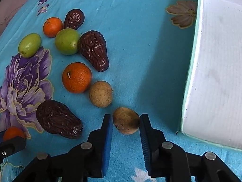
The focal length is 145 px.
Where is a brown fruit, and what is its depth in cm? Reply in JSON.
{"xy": [125, 120], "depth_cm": 12.2}
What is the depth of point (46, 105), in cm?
13.6
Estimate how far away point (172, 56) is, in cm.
15.3
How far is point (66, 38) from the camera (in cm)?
17.4
